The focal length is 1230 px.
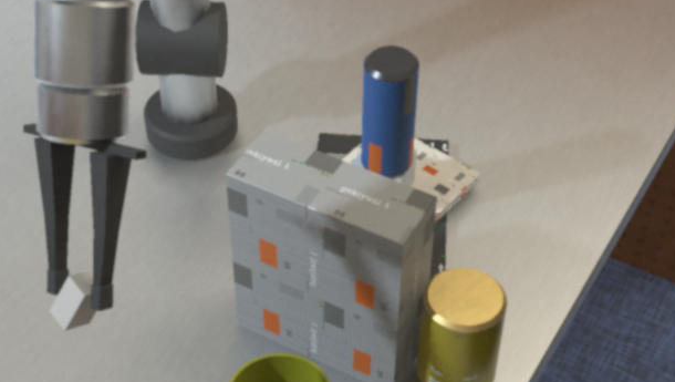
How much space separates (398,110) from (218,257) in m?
0.246

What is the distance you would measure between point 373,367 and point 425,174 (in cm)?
27.0

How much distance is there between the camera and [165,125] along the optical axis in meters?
1.352

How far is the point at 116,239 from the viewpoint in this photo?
86.6 centimetres

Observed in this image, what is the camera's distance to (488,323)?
3.493 feet

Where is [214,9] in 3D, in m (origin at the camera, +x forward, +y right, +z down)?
(1.277, -0.128, -0.189)

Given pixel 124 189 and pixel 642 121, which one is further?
pixel 642 121

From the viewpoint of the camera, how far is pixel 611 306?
7.629 ft

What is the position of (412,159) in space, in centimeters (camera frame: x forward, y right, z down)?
(125.3, 7.6, -3.2)

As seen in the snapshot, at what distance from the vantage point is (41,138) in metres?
0.877

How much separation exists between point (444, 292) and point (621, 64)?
52.8 cm

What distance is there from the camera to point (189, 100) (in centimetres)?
132.8

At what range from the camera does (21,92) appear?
4.737 ft

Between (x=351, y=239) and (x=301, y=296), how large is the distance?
11.3 centimetres

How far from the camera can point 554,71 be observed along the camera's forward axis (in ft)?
4.846

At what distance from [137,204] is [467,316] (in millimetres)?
420

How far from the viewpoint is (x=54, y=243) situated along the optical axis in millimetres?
889

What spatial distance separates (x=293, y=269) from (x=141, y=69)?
326 millimetres

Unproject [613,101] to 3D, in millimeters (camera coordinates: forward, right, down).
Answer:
(1439, 321, -104)
